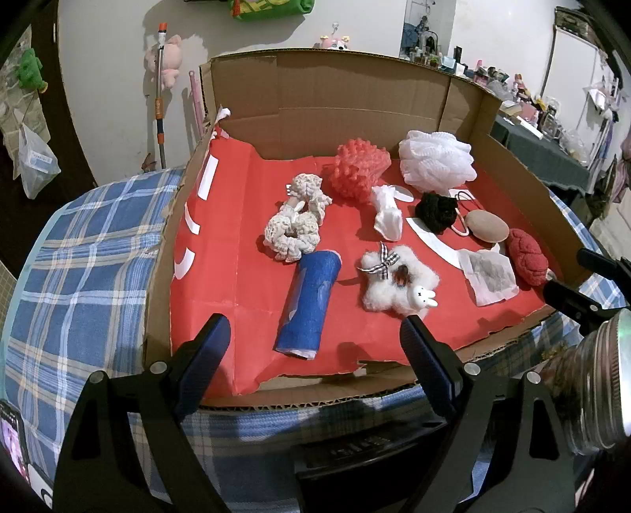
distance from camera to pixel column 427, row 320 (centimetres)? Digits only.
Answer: 15.7
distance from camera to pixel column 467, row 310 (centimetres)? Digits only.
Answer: 16.3
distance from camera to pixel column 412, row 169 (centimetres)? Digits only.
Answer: 23.8
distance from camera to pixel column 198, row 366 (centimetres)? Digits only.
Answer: 7.3
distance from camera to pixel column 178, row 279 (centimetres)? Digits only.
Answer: 12.1
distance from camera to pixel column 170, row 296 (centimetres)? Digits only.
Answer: 10.2
